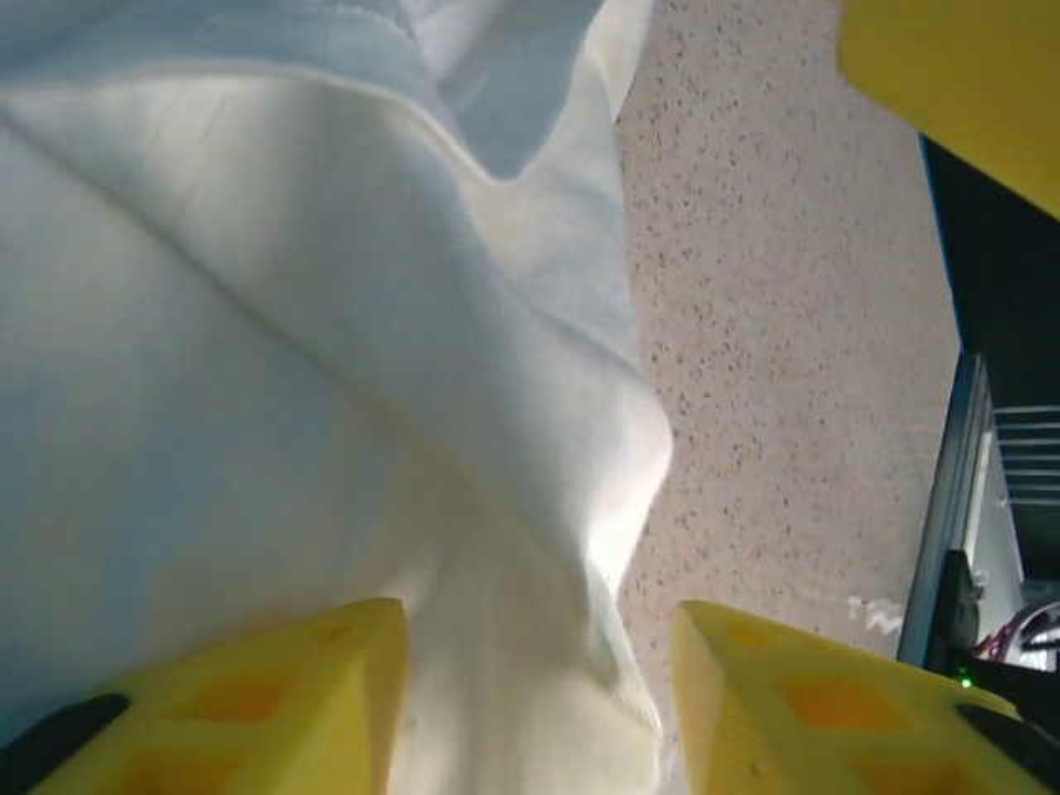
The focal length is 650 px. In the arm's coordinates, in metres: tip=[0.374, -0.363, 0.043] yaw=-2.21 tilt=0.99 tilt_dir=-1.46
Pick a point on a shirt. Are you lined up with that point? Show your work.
Shirt: pixel (298, 332)
Where the gripper would land, going straight down: (420, 608)
Offset right in the picture ≈ -0.025 m
Offset up in the picture ≈ 0.044 m
Picture right, in the arm's axes = (cos(yaw), sin(yaw)) = (cos(-2.21), sin(-2.21)) = (-0.597, -0.803)
Picture up, in the arm's axes = (-sin(yaw), cos(yaw)) = (0.803, -0.597)
Move = offset right * picture right + offset up * picture up = -0.025 * (-0.597, -0.803) + 0.044 * (0.803, -0.597) = (0.050, -0.006) m
Goal = tip + move = (0.374, -0.363) + (0.050, -0.006) = (0.424, -0.369) m
Length of the move = sqrt(0.050^2 + (-0.006)^2) = 0.050 m
Lined up (within 0.02 m)? 0.050 >= 0.02, so no
